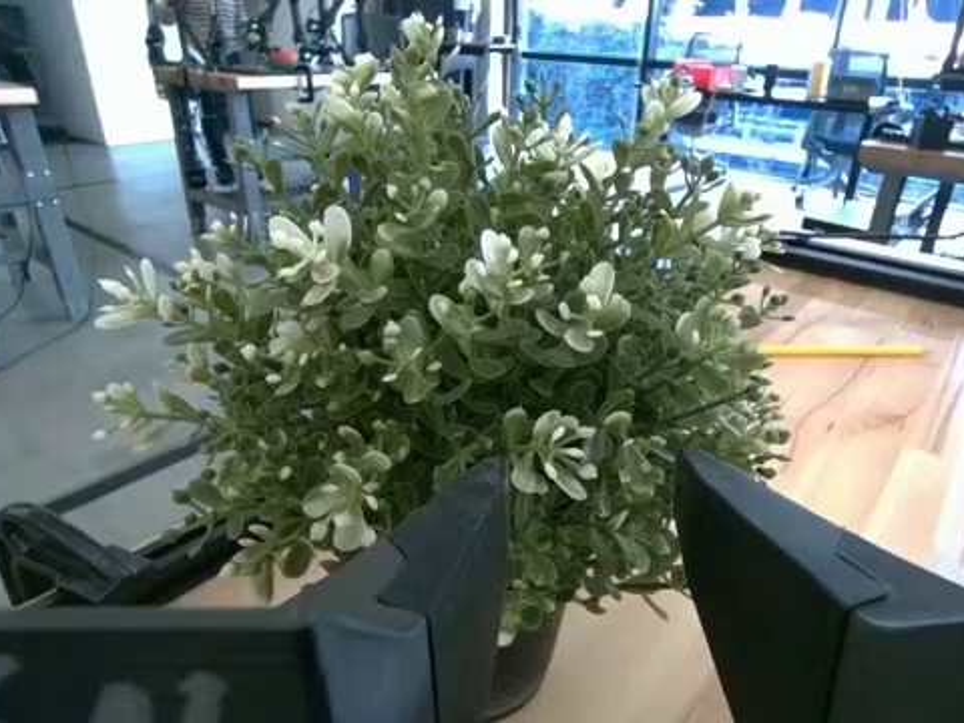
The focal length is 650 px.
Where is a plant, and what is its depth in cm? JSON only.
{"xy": [474, 312], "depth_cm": 14.3}
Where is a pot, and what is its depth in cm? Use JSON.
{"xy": [525, 659], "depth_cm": 23.6}
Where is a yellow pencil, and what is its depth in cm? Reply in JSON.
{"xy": [832, 350], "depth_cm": 54.7}
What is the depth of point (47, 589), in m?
0.279
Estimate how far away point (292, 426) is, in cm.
15.9
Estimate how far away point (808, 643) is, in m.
0.065
